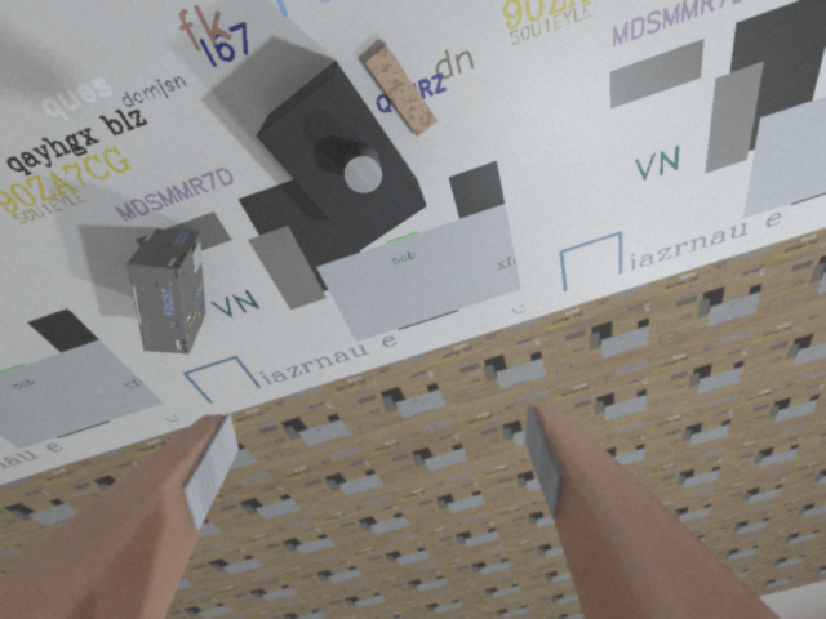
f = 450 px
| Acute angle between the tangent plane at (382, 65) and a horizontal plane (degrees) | 0 |
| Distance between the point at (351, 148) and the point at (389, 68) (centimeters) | 6.0 |
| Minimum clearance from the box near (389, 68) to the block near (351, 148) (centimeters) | 1.3 |
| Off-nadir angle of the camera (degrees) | 37 |
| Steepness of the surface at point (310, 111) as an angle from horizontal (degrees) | 0 |
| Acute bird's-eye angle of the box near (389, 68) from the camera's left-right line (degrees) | 54 |
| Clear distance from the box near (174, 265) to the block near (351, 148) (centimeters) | 9.4 |
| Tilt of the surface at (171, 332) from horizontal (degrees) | 0 |
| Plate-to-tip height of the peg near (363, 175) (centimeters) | 2.2 |
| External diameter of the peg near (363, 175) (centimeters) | 2.0 |
